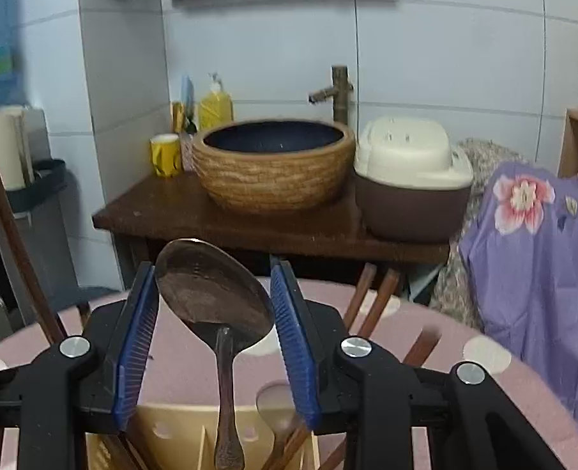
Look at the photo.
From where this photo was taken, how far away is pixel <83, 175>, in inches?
Approximately 34.3in.
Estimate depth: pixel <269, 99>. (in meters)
Approximately 1.106m.
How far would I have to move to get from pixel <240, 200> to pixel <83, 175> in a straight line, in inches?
Approximately 16.5in.
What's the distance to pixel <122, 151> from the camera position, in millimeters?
Approximately 938mm.
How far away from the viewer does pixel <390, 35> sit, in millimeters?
Approximately 964mm.
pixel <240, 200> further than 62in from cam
No.
